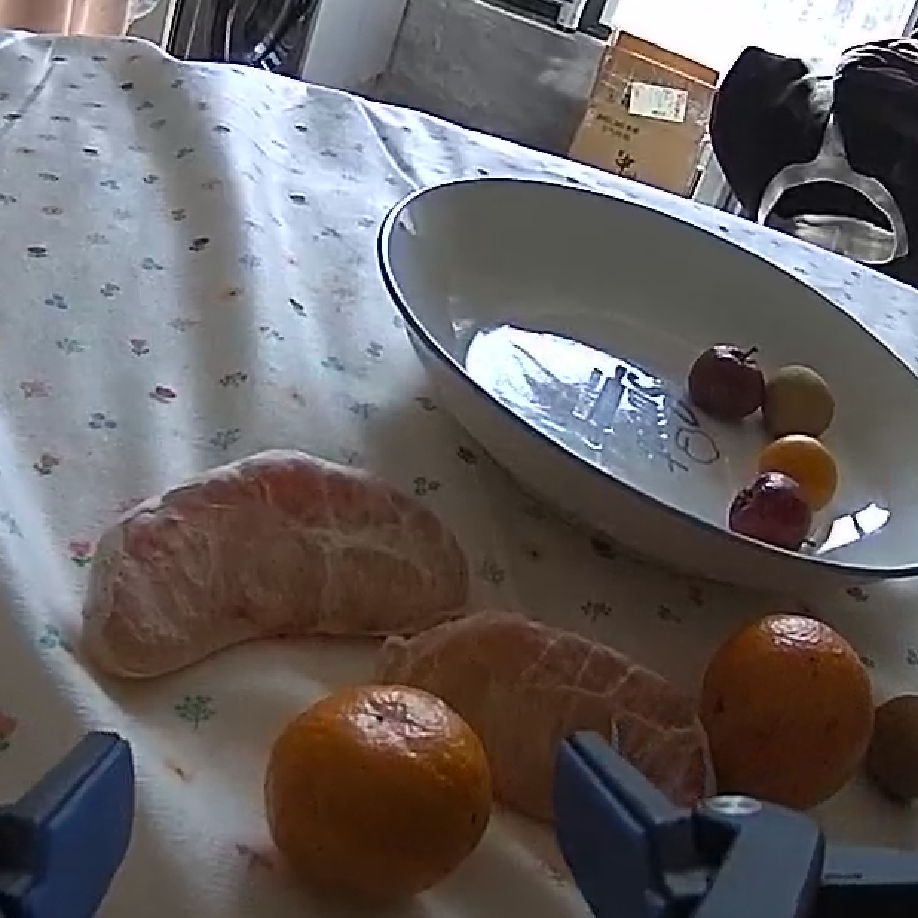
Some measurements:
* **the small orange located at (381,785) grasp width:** 39 mm
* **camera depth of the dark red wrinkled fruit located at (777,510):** 294 mm
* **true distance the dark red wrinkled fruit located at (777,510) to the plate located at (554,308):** 120 mm
